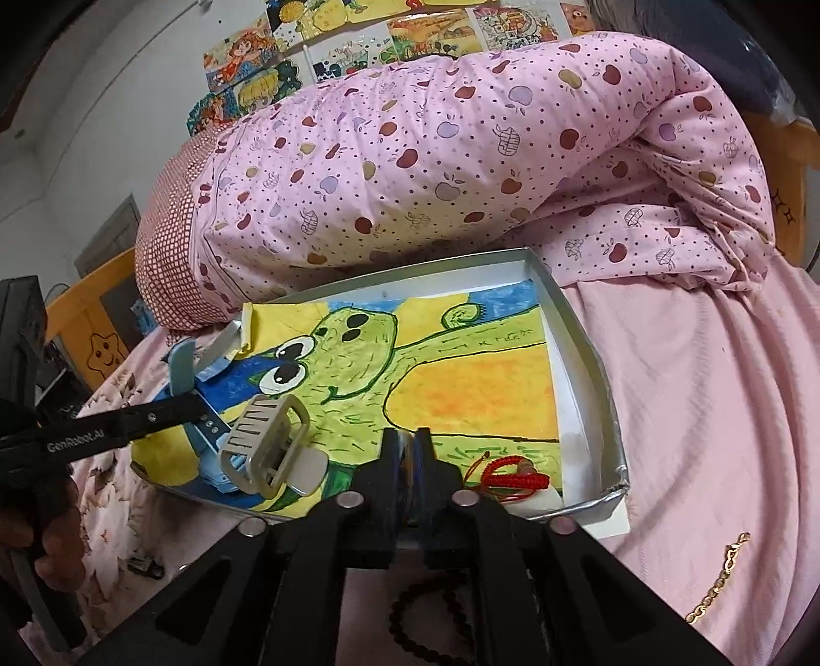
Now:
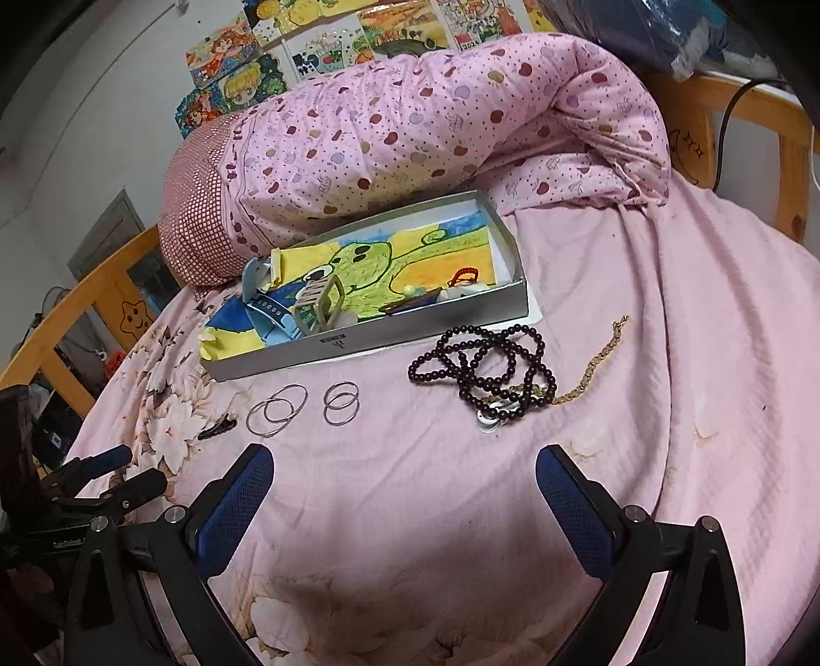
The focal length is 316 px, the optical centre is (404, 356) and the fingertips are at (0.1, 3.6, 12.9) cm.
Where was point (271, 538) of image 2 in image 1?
out of view
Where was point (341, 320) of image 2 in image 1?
[300, 464]
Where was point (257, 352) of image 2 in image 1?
[180, 490]
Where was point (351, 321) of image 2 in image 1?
[316, 468]
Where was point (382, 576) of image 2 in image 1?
out of view
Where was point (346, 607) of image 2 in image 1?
out of view
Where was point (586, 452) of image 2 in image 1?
out of view
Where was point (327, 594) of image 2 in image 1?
out of view
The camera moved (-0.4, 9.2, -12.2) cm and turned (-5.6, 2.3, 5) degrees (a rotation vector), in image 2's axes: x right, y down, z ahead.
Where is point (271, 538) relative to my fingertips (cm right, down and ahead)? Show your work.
In image 1: out of view, so can't triangulate
Depth by eye ≈ 16.2 cm
Right of the camera ≈ -8.4 cm
Down from the camera ≈ 11.4 cm
From the fingertips = (right, down, depth) − fingertips = (-8.4, 11.4, 16.2) − (0.1, 3.6, 12.9) = (-8.5, 7.8, 3.3) cm
Would the fingertips close on that exact spot? no
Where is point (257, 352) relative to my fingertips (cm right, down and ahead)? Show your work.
In image 1: (180, 490)
Lens distortion: too large to triangulate
Depth by eye ≈ 28.1 cm
Right of the camera ≈ -14.2 cm
Down from the camera ≈ -0.4 cm
From the fingertips = (right, down, depth) − fingertips = (-14.2, -0.4, 28.1) − (0.1, 3.6, 12.9) = (-14.3, -4.0, 15.2) cm
Would the fingertips close on that exact spot? no
